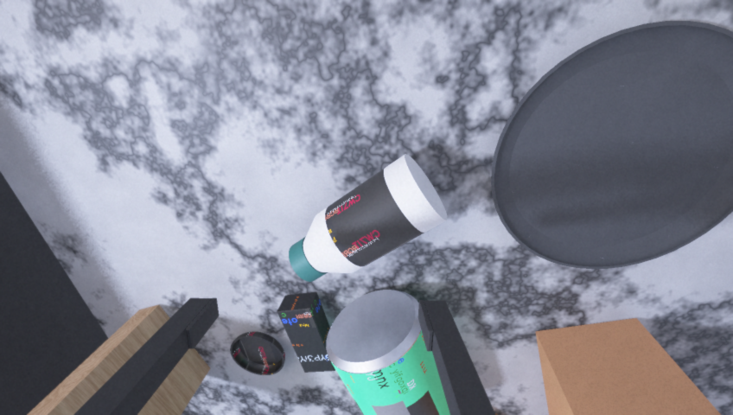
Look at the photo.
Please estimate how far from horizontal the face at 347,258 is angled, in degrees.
13 deg

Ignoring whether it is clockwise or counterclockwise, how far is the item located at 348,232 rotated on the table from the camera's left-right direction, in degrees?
37 deg

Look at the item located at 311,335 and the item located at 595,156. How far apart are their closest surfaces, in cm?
15.6 cm

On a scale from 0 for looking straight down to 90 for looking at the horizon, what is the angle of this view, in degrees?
26 deg

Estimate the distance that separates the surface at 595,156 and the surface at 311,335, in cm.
24.1 cm

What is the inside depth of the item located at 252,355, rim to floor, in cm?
0.8 cm

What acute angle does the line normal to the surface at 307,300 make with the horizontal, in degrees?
0 deg

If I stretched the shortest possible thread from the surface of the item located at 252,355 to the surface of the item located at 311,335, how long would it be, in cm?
2.1 cm

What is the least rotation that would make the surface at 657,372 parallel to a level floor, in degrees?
90 deg

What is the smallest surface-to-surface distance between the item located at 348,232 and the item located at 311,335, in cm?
3.6 cm

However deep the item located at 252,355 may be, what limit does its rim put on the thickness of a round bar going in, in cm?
5.0 cm

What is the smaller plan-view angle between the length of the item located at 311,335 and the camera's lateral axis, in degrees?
76 deg

